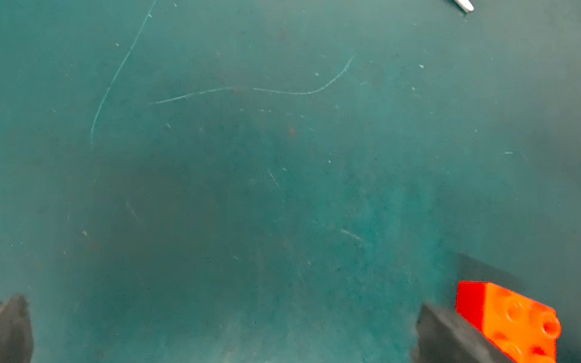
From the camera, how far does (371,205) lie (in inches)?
8.17

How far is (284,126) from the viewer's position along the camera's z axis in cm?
20.1

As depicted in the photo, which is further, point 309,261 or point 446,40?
point 446,40

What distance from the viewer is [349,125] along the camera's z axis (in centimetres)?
21.2

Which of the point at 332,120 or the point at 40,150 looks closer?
the point at 40,150

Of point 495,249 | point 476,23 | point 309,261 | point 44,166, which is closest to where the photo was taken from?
point 44,166

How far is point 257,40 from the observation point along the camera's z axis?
20.5 cm

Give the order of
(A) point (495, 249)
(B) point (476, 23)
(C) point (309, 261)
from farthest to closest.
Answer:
1. (B) point (476, 23)
2. (A) point (495, 249)
3. (C) point (309, 261)

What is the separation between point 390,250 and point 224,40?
0.124 m

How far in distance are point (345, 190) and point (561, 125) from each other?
139 mm

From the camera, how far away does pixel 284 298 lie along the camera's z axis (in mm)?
186

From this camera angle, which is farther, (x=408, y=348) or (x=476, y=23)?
(x=476, y=23)

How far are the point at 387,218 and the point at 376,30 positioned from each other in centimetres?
9.7

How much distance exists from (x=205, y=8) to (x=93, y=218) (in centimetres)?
11.3

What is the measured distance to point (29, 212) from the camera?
0.518 ft

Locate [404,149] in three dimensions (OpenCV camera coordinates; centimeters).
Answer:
(5.6, -1.7, 21.9)

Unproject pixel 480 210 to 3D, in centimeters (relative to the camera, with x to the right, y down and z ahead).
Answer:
(9.2, 1.1, 22.6)

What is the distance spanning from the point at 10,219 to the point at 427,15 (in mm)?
238

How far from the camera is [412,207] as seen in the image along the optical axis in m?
0.214

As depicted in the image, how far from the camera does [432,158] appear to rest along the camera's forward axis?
223mm

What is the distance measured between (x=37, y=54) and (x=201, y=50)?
0.079 metres

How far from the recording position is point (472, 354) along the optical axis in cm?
9.1

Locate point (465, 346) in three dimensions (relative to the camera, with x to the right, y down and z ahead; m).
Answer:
(0.033, 0.029, 0.093)
